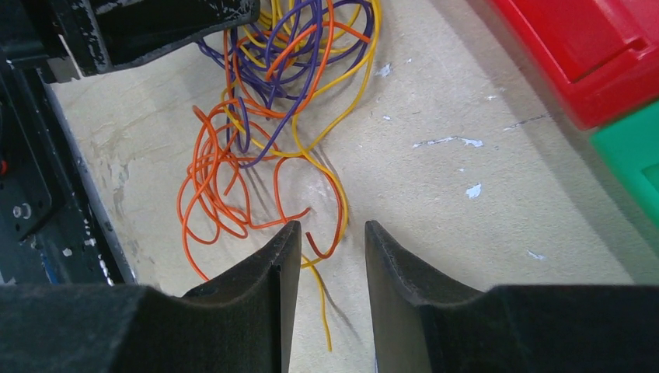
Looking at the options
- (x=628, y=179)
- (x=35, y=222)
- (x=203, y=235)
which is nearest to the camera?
(x=628, y=179)

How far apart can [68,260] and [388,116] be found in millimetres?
283

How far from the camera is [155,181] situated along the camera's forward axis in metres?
0.233

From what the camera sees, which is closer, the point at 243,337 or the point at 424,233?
the point at 243,337

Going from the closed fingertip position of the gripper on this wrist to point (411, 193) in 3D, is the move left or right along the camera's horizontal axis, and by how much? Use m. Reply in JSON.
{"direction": "right", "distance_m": 0.038}

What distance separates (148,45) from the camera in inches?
5.36

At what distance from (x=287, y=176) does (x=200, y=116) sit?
0.064m

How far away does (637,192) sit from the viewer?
0.104m

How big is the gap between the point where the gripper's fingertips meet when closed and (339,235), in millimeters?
29

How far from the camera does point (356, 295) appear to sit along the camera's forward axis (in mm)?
178

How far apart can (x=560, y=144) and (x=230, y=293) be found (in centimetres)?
13.9

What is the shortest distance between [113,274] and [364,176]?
0.214 metres

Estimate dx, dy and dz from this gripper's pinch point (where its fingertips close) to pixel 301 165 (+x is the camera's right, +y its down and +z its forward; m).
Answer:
(-0.017, -0.030, 0.036)

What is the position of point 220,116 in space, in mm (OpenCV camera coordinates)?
(-71, -46, 206)

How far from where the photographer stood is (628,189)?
0.353 feet

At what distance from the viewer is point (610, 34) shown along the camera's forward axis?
9.4cm

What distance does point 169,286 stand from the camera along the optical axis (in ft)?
0.769

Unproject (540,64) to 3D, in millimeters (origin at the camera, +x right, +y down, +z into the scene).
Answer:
(70, -43, 114)

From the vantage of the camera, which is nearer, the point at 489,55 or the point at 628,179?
the point at 628,179

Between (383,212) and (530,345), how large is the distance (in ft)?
0.455

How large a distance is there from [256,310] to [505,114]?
13.2 cm

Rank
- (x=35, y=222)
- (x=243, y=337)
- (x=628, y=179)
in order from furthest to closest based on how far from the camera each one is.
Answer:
(x=35, y=222)
(x=628, y=179)
(x=243, y=337)

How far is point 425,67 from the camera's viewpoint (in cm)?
15.7

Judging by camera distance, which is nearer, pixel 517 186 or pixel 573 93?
pixel 573 93

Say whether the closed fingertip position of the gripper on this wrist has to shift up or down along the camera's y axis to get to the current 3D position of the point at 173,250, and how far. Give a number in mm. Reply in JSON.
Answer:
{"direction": "down", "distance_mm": 25}

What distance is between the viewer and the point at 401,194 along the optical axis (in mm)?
165

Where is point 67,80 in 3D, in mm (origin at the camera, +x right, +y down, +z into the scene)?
(-93, -39, 115)
